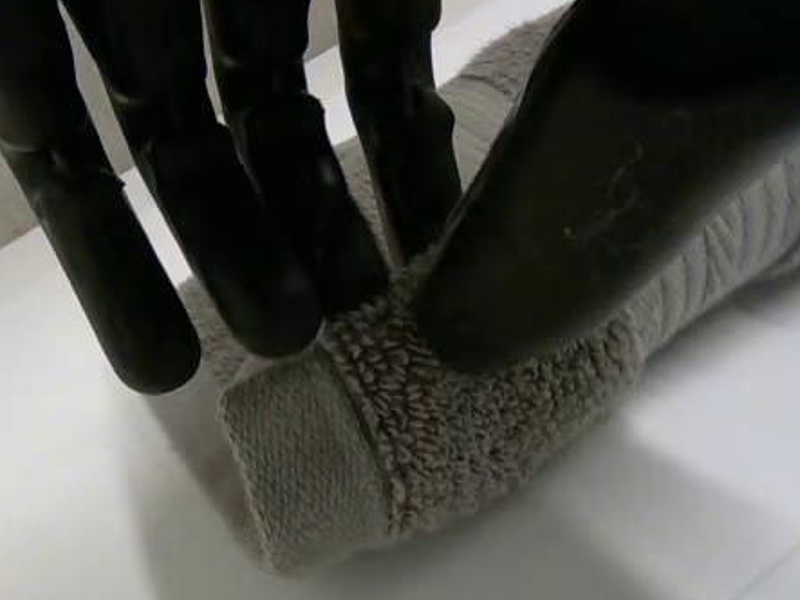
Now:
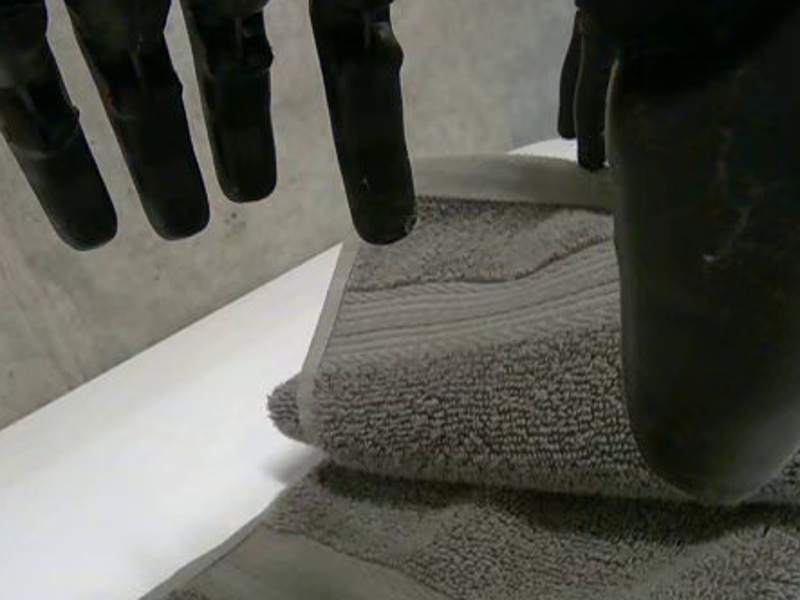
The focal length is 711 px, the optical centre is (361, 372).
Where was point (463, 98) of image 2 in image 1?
out of view
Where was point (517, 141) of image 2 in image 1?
out of view
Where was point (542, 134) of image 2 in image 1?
out of view
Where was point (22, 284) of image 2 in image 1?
out of view
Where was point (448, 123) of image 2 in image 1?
out of view
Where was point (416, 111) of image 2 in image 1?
out of view
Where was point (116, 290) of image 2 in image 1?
out of view
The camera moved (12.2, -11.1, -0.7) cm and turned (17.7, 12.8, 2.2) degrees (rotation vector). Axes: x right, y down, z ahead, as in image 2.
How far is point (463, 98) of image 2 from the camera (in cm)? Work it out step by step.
In image 1: out of view, so can't triangulate
Estimated depth ≈ 90.6 cm
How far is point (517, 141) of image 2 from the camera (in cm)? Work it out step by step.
In image 1: out of view, so can't triangulate
Estimated depth ≈ 97.4 cm
